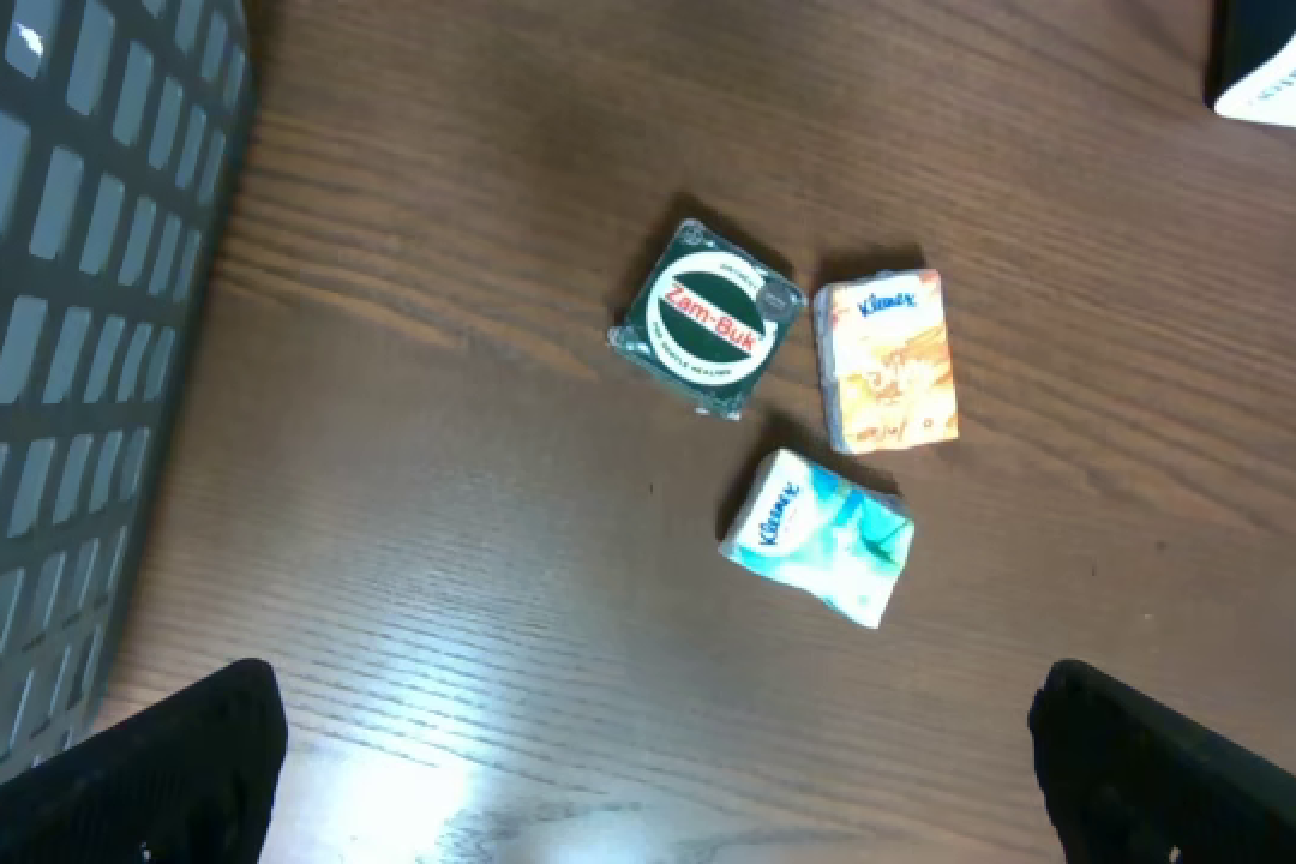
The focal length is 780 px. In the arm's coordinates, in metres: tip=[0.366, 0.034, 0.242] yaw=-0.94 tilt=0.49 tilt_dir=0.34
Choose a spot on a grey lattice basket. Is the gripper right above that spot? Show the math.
Grey lattice basket: at (66, 104)
Going straight down, the gripper lands at: (561, 519)
Error right in the image ≈ -0.121 m
Error up in the image ≈ 0.111 m
Image right, in the arm's axes = (cos(yaw), sin(yaw)) = (cos(-0.94), sin(-0.94)) = (0.590, -0.808)
Image up, in the arm's axes = (-sin(yaw), cos(yaw)) = (0.808, 0.590)
Move = error right × image right + error up × image up = -0.121 × (0.590, -0.808) + 0.111 × (0.808, 0.590) = (0.018, 0.163) m
Goal = tip + move = (0.366, 0.034) + (0.018, 0.163) = (0.384, 0.197) m
Distance to move = √(0.018² + 0.163²) = 0.164 m
Lined up (within 0.02 m)? 0.164 ≥ 0.02, so no
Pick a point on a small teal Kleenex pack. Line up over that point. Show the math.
Small teal Kleenex pack: at (819, 536)
Going straight down, the gripper lands at: (561, 519)
Error right in the image ≈ 0.104 m
Error up in the image ≈ -0.004 m
Image right, in the arm's axes = (cos(yaw), sin(yaw)) = (cos(-0.94), sin(-0.94)) = (0.590, -0.808)
Image up, in the arm's axes = (-sin(yaw), cos(yaw)) = (0.808, 0.590)
Move = error right × image right + error up × image up = 0.104 × (0.590, -0.808) + (-0.004) × (0.808, 0.590) = (0.058, -0.086) m
Goal = tip + move = (0.366, 0.034) + (0.058, -0.086) = (0.424, -0.052) m
Distance to move = √(0.058² + (-0.086)²) = 0.104 m
Already lined up (within 0.02 m)? 0.104 ≥ 0.02, so no
